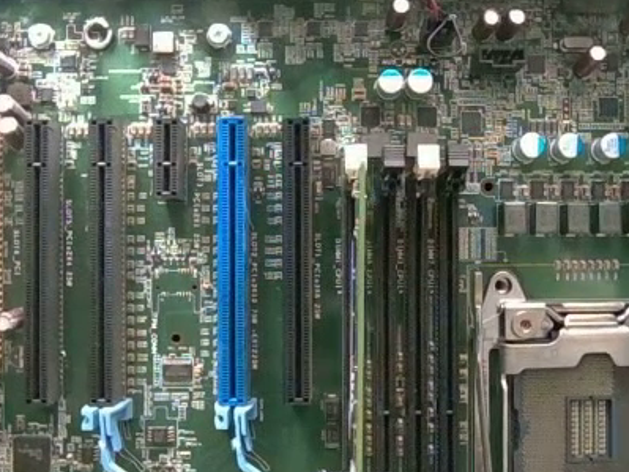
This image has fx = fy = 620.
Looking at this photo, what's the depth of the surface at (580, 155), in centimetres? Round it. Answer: 21
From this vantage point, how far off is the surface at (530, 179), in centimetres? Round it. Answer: 21
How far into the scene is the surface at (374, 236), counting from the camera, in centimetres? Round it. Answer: 20
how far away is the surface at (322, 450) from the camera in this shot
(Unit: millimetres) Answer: 202
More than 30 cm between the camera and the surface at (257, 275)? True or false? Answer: false
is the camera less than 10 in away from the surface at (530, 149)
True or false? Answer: true
